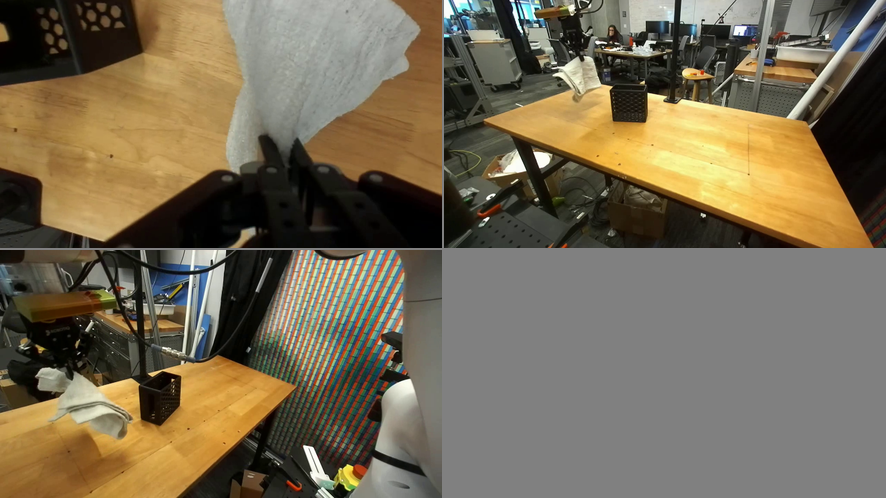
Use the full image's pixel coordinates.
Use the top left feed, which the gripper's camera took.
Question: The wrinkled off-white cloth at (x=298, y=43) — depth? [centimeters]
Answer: 15.5 cm

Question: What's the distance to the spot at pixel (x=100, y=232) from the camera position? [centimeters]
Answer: 49.1 cm

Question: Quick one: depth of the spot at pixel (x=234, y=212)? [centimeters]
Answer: 12.1 cm

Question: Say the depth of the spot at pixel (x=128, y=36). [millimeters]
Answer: 347 mm

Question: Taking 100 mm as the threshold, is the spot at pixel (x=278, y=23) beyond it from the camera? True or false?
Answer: true

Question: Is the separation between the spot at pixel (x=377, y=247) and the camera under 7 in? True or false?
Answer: true

